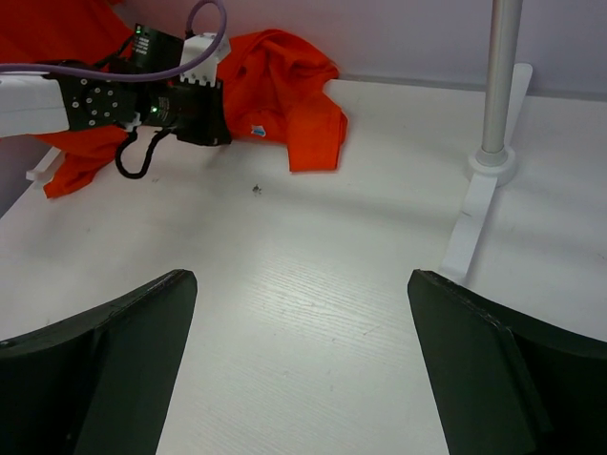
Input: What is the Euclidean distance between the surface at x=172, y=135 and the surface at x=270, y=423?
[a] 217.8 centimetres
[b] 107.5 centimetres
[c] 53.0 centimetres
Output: c
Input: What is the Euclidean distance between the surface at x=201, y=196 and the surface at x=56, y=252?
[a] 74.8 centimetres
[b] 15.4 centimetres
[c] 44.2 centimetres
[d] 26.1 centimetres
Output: d
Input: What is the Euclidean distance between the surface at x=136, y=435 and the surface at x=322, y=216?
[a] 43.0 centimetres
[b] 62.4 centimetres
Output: a
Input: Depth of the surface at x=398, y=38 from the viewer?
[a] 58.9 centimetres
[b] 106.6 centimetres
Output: a
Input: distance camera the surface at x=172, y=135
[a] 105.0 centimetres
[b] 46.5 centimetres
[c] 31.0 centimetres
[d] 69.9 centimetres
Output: d
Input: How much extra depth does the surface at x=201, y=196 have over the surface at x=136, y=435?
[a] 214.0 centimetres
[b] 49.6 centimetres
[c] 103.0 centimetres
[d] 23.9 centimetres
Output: b
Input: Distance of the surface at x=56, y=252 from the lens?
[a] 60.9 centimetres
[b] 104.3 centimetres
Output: a
